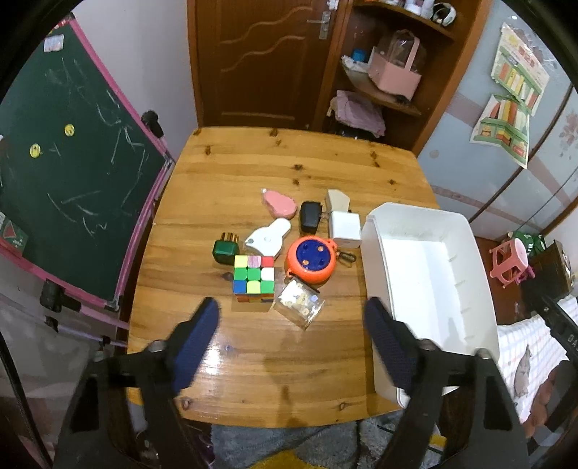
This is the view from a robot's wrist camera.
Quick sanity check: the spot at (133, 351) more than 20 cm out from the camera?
yes
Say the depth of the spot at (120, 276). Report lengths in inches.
17.0
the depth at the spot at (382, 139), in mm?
1071
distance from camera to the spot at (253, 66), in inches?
40.7
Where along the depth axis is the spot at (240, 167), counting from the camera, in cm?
45.8
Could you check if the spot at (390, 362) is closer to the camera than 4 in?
yes
